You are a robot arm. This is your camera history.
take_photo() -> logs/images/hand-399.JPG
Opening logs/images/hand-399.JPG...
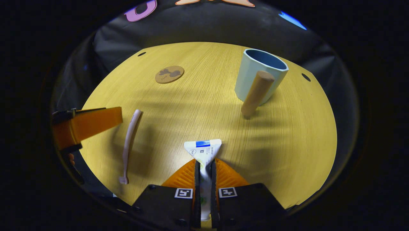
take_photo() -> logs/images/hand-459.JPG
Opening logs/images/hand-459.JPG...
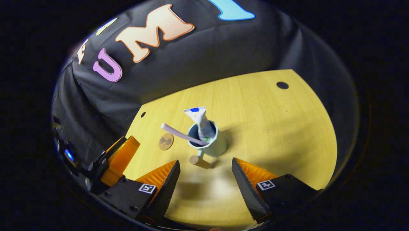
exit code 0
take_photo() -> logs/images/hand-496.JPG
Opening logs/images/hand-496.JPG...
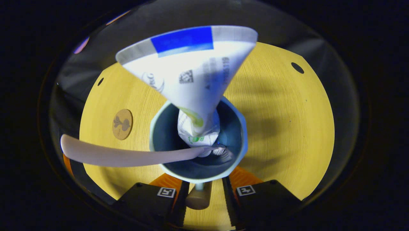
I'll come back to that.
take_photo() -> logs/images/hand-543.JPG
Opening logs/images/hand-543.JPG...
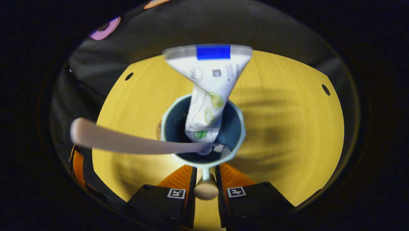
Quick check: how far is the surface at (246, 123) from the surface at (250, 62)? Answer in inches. 8.4 in
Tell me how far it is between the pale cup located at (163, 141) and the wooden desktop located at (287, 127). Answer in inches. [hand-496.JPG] 8.8 in
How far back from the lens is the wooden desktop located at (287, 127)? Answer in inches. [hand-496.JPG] 6.3 in
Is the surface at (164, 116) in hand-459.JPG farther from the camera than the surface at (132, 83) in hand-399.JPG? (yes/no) yes
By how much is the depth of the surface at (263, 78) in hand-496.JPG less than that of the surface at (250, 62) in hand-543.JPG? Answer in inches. 1.7 in
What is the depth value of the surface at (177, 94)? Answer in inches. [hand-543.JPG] 9.7 in
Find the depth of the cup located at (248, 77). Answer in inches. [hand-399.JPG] 5.6 in
